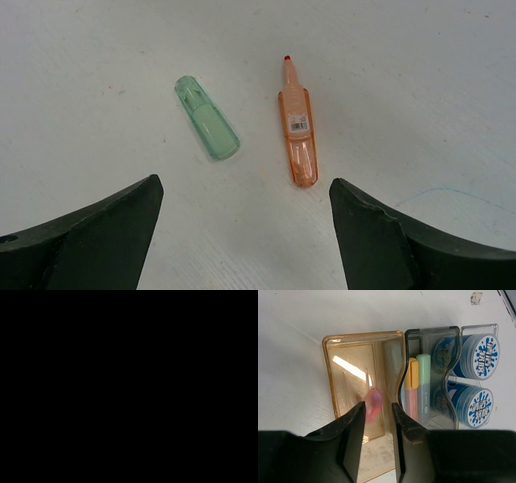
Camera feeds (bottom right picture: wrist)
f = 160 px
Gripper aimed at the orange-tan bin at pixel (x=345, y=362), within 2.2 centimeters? nope
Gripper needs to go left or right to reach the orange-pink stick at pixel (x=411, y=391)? Relative to the gripper, the orange-pink stick at pixel (x=411, y=391) is on the right.
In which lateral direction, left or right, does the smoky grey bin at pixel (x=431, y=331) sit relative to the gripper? Horizontally, the smoky grey bin at pixel (x=431, y=331) is offset from the gripper to the right.
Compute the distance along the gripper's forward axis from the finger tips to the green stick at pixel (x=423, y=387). Projected onto the approach axis, the distance from the fingertips to the green stick at pixel (x=423, y=387) comes to 7.5 centimeters.
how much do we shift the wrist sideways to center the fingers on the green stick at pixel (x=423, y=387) The side offset from the fingertips to the green stick at pixel (x=423, y=387) works out to 6.6 centimeters to the right.
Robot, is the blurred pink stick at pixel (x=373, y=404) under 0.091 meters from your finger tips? yep
